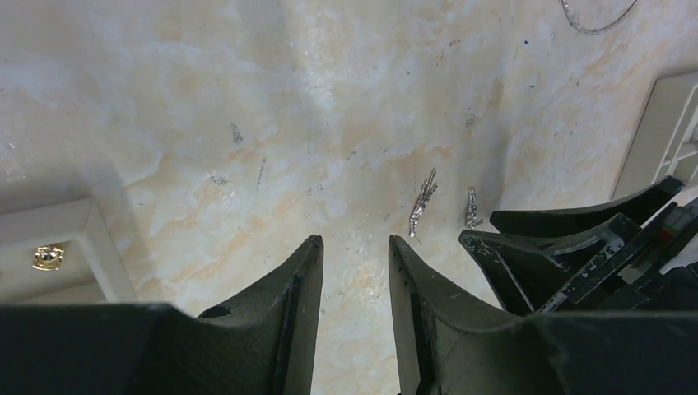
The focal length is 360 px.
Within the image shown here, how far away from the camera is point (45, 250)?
0.154 m

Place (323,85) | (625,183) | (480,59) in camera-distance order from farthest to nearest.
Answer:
(625,183) → (480,59) → (323,85)

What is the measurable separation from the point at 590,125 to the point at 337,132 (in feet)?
0.808

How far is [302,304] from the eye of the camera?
3.46 inches

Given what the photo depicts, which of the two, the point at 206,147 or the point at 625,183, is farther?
the point at 625,183

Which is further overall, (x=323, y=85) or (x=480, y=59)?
(x=480, y=59)

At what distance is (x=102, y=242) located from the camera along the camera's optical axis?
15.2 centimetres

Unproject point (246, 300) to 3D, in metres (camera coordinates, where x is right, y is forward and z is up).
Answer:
(-0.025, 0.080, -0.023)

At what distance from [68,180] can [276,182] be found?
3.62 inches

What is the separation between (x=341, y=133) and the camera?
20.3 centimetres

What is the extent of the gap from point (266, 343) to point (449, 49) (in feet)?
0.670

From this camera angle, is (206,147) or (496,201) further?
(496,201)

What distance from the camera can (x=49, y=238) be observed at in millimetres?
133

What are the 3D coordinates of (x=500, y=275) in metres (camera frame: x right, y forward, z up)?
(0.102, 0.248, -0.054)

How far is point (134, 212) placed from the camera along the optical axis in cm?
17.0

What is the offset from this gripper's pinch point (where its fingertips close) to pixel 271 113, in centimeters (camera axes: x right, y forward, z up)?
(-4.2, 3.0, 6.2)

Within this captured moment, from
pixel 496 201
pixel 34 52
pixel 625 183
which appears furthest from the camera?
pixel 625 183

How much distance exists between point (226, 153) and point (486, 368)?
0.528 ft

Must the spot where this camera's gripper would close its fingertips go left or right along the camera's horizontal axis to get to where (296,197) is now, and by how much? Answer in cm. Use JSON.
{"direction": "left", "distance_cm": 3.4}

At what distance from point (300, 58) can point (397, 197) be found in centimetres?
11.2

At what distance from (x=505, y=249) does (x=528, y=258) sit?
0.69 inches

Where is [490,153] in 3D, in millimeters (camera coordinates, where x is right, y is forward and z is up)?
(102, 267, 33)

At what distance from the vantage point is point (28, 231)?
0.135 metres

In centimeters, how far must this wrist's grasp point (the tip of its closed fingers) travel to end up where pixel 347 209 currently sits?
8.0

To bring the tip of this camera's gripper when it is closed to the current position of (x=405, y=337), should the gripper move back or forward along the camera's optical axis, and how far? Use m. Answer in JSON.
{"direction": "back", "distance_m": 0.055}

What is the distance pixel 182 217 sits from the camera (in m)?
0.181

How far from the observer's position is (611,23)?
0.872 feet
